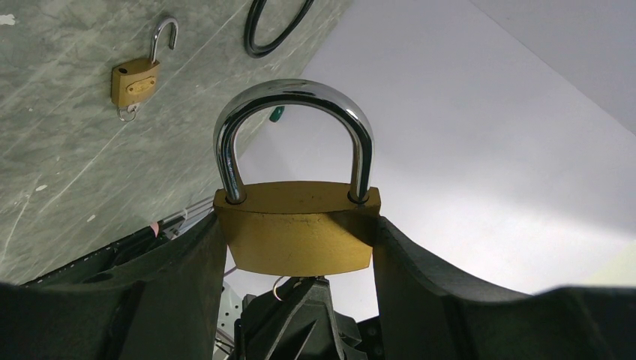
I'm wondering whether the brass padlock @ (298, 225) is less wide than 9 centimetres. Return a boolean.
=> True
